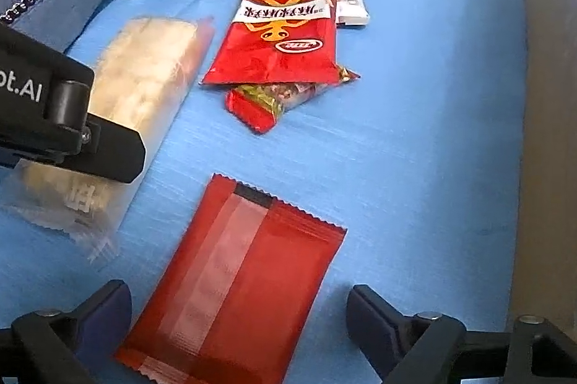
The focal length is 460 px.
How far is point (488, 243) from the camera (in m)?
0.170
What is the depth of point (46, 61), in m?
0.085
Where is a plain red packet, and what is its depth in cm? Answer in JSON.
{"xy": [238, 294], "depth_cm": 15.4}
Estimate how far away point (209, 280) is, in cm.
15.6
